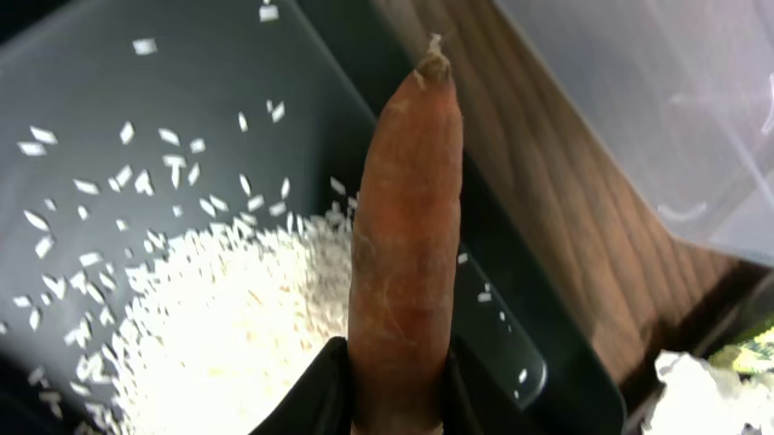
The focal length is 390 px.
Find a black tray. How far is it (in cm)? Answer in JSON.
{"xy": [230, 62], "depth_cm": 13.6}
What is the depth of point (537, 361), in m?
0.20
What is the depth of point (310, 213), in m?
0.15
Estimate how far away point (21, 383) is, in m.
0.14
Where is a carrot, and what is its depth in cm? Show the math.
Position in the image: (406, 218)
Opposite edges: (354, 233), (459, 238)
Size in pixels = √((459 - 354)² + (238 - 233)²) = 105 px
Physical size ≈ 2.0 cm
Distance from the camera = focal length × physical size / size in pixels = 390 × 2.0 / 105 = 7.4 cm
